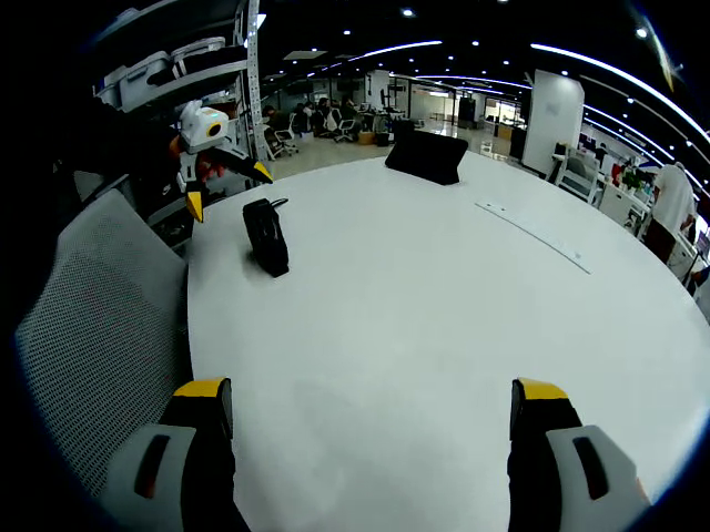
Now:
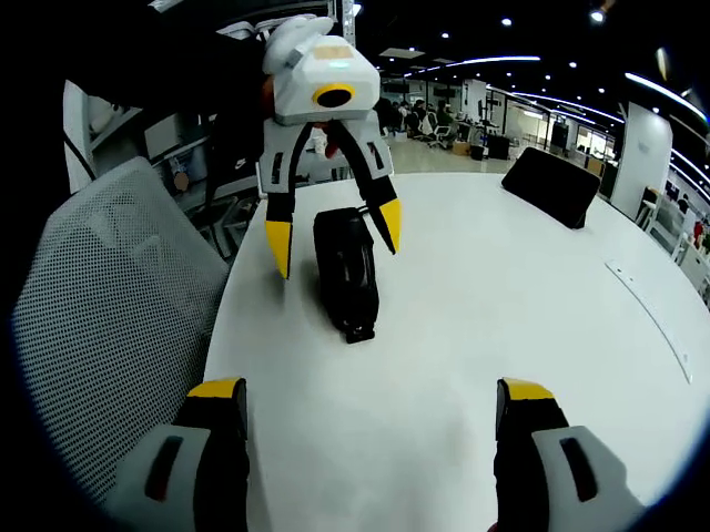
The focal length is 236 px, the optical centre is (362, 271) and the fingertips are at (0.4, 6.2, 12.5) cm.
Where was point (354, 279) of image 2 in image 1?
[269, 234]
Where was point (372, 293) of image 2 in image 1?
[282, 243]
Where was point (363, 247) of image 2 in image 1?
[272, 219]
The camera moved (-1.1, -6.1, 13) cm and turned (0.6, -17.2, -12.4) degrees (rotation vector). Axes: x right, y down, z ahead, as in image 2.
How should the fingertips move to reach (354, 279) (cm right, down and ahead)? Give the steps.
Match in image 1: (269, 234)
Lens distortion: too large to triangulate
Depth ≈ 17.8 cm
Right of the camera = (x - centre x) * depth / focal length = (354 - 362) * 17.8 / 236 = -0.6 cm
Down from the camera = (y - centre y) * depth / focal length = (279 - 271) * 17.8 / 236 = 0.6 cm
Offset = (right, down, depth) - fingertips = (-0.6, 0.6, 17.8) - (0.4, 6.2, 12.5) = (-1.0, -5.6, 5.3) cm
If I closed now, would that point be between the fingertips? no
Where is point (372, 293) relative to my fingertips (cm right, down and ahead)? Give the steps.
Match in image 1: (282, 243)
Lens distortion: too large to triangulate
Depth ≈ 18.5 cm
Right of the camera = (x - centre x) * depth / focal length = (372 - 362) * 18.5 / 236 = 0.8 cm
Down from the camera = (y - centre y) * depth / focal length = (293 - 271) * 18.5 / 236 = 1.7 cm
Offset = (right, down, depth) - fingertips = (0.8, 1.7, 18.5) - (0.4, 6.2, 12.5) = (0.4, -4.5, 6.0) cm
If I closed now, would that point be between the fingertips? no
